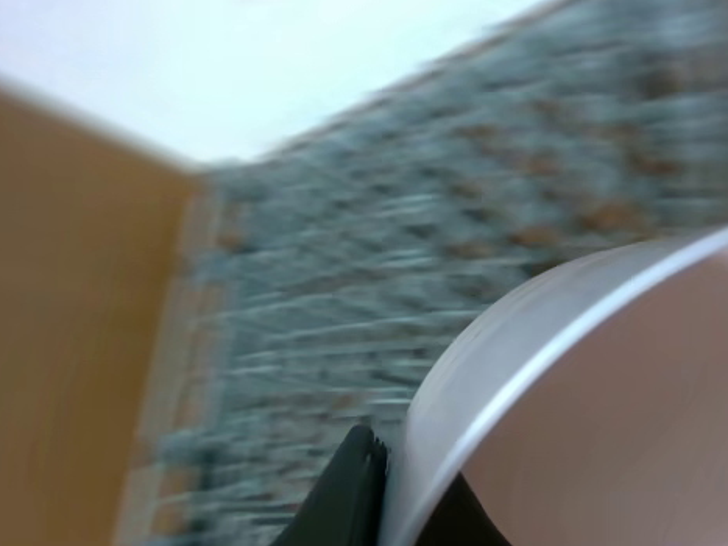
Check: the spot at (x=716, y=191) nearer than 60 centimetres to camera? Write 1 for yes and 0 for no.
1
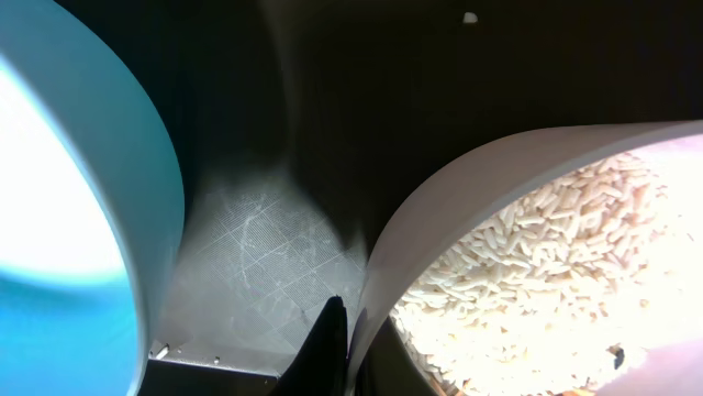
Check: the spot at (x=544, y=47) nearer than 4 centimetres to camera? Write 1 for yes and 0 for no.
0
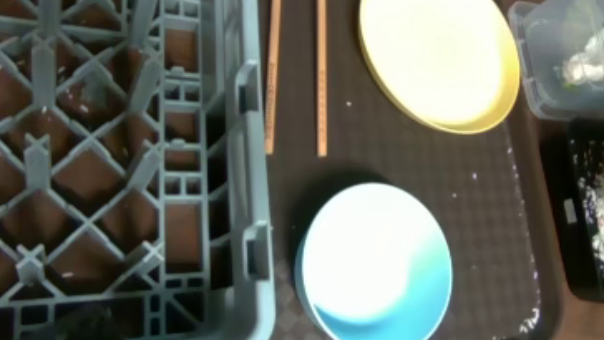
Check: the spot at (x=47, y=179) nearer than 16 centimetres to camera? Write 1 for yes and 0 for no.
0
